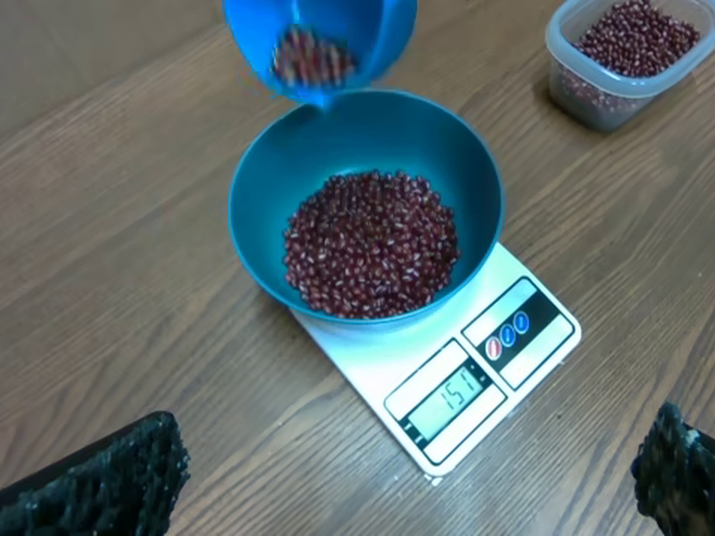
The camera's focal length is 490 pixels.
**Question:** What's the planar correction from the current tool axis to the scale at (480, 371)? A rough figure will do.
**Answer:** 41 mm to the right; 139 mm down

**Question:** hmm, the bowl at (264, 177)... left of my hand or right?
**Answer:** left

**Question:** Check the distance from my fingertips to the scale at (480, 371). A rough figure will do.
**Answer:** 246 mm

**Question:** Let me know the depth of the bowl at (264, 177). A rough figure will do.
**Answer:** 322 mm

